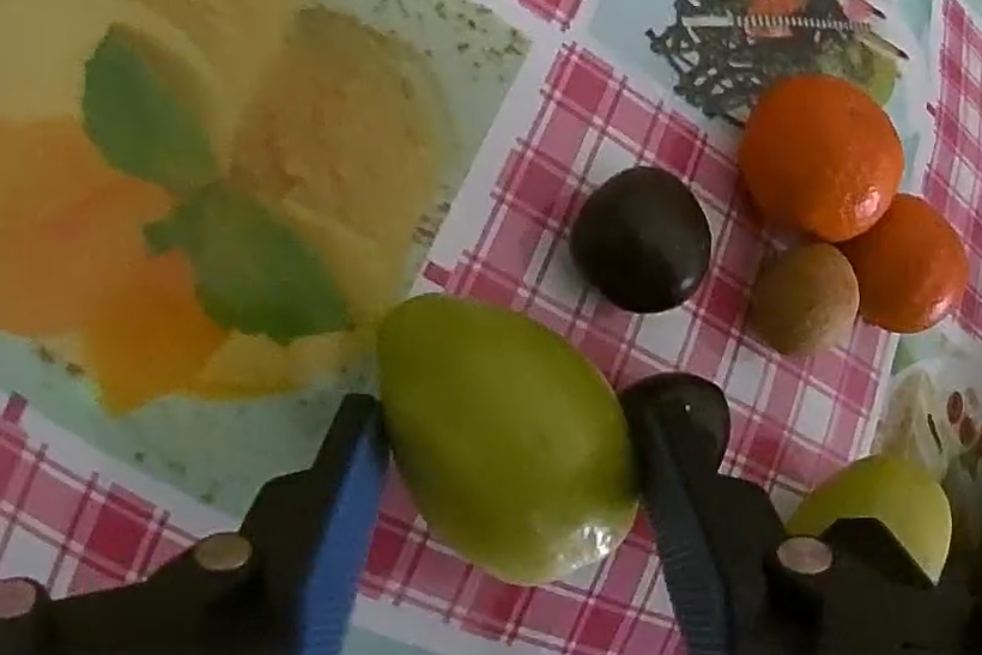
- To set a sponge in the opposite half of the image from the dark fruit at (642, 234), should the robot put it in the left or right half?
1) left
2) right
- 1)
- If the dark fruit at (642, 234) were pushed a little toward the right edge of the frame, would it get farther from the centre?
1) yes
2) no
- 1)
